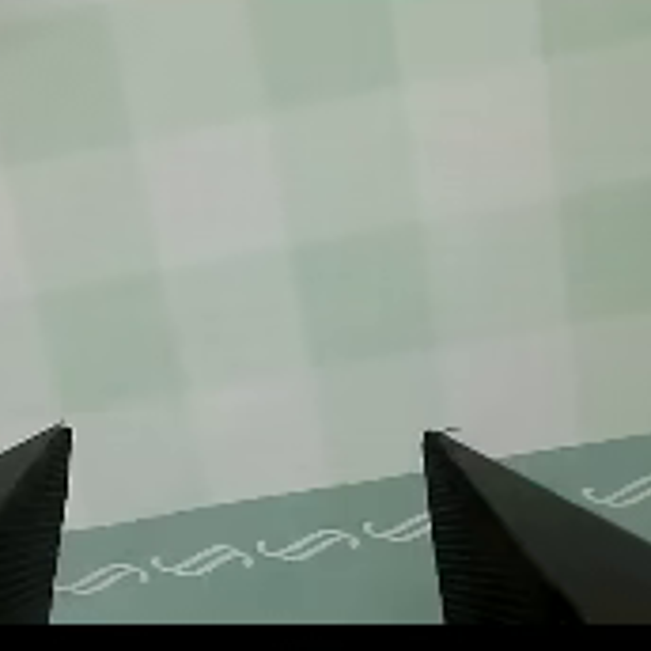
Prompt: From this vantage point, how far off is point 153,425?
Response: About 28.2 centimeters.

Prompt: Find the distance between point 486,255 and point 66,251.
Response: About 12.5 centimeters.

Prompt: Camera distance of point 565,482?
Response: About 29.2 centimeters.

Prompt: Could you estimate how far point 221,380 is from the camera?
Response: About 28.0 centimeters.

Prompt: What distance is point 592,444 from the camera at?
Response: About 29.0 centimeters.

